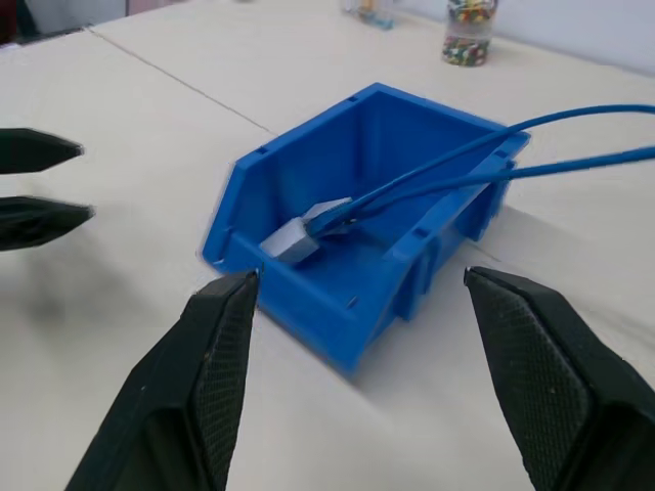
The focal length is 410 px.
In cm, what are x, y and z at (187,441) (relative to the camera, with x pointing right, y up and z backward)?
(-2.0, -2.9, -6.0)

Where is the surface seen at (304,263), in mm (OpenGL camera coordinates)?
(-12, -12, -272)

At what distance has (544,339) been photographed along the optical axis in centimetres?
6.8

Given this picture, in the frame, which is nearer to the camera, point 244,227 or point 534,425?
point 534,425

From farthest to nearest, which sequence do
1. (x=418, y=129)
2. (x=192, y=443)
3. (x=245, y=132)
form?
(x=245, y=132) > (x=418, y=129) > (x=192, y=443)

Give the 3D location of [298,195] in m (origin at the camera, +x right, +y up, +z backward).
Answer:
(-0.016, 0.033, -0.273)

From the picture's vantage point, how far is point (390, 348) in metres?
0.232

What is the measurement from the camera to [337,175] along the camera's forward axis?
296 millimetres

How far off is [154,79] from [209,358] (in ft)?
1.789

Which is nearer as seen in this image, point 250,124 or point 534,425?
point 534,425

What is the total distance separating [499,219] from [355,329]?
0.172 metres

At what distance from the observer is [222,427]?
0.071 metres

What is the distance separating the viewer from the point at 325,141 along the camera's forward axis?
10.73 inches

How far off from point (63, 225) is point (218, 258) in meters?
0.089

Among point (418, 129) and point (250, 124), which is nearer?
point (418, 129)

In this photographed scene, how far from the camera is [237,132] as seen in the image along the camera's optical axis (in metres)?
0.418

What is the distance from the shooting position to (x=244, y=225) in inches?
9.75

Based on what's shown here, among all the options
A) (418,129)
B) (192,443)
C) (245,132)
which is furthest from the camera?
(245,132)

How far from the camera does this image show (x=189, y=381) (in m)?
0.061

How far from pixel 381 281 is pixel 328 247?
0.098 metres

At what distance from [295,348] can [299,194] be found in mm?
102

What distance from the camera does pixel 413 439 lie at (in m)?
0.194

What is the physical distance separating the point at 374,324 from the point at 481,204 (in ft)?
0.406
